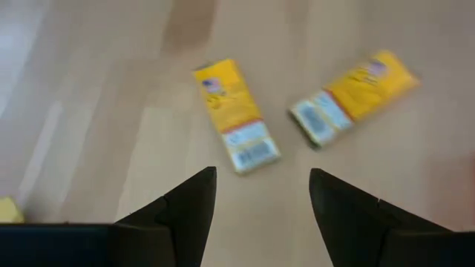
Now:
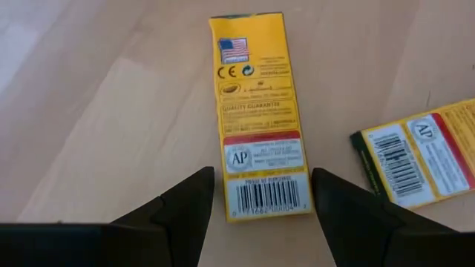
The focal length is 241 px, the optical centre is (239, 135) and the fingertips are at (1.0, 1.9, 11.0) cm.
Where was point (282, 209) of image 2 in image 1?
[263, 159]
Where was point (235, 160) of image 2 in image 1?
[231, 141]
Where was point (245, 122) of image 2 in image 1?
[230, 120]
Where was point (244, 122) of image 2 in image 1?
[229, 121]
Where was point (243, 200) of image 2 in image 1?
[241, 159]
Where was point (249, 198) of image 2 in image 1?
[244, 157]
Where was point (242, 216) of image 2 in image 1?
[242, 167]
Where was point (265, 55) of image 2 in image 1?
[230, 83]
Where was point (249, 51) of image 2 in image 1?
[220, 83]
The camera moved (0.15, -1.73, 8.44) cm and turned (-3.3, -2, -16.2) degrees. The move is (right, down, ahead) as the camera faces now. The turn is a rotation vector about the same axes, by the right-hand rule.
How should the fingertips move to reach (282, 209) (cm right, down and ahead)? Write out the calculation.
In image 1: (263, 159)
Lens distortion: small
Without the rotation = (263, 159) rotated by (3.3, 2, 16.2) degrees = (266, 152)
Disparity in y = 152 - 209 = -57 px
Pixels from centre = 152 - 135 = 17 px
Depth = (focal length * move down - pixels from centre * move ahead) / disparity = (241 * (-1.73) - 17 * 8.44) / (-57) = (-416.93 - 143.48) / (-57) = -560.41 / (-57) = 9.8 cm
Right of the camera = (x - centre x) * depth / focal length = (282 - 239) * 9.8 / 241 = 1.7 cm
Down from the camera = (y - centre y) * depth / focal length = (209 - 135) * 9.8 / 241 = 3.0 cm
From the fingertips = (right, down, depth) - fingertips = (1.7, 3.0, 9.8) - (1.0, 1.9, 11.0) = (0.7, 1.1, -1.2) cm
Is that point where the fingertips would close? yes
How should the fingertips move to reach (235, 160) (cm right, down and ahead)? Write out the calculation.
In image 1: (231, 141)
Lens distortion: small
Without the rotation = (231, 141) rotated by (3.3, 2, 16.2) degrees = (240, 126)
Disparity in y = 126 - 160 = -34 px
Pixels from centre = 126 - 135 = -9 px
Depth = (focal length * move down - pixels from centre * move ahead) / disparity = (241 * (-1.73) - (-9) * 8.44) / (-34) = (-416.93 - (-75.96)) / (-34) = -340.97 / (-34) = 10.0 cm
Right of the camera = (x - centre x) * depth / focal length = (235 - 239) * 10.0 / 241 = -0.2 cm
Down from the camera = (y - centre y) * depth / focal length = (160 - 135) * 10.0 / 241 = 1.0 cm
From the fingertips = (right, down, depth) - fingertips = (-0.2, 1.0, 10.0) - (1.0, 1.9, 11.0) = (-1.2, -0.9, -1.0) cm
Is that point where the fingertips would close? maybe
